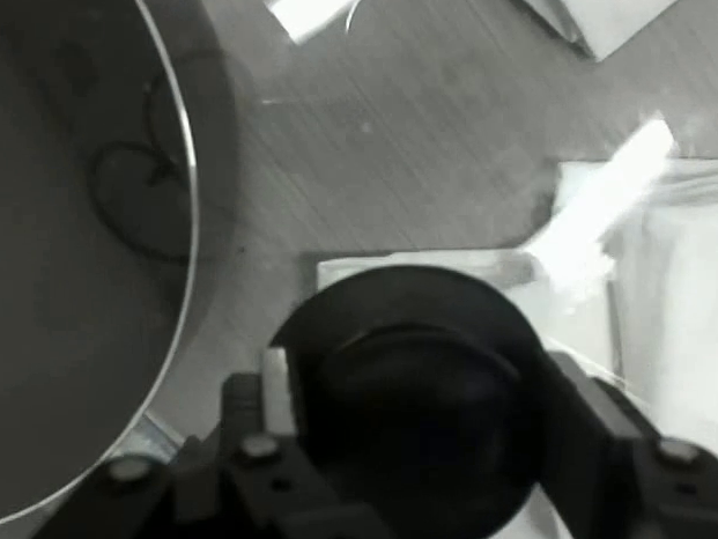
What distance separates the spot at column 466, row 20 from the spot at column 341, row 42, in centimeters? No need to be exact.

5 cm

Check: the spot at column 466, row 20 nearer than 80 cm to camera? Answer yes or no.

yes

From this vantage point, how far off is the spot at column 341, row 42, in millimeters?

325 mm

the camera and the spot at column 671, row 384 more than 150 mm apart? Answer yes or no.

yes

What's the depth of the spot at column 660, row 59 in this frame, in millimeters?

318 mm

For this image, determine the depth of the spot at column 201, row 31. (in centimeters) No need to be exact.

33 cm

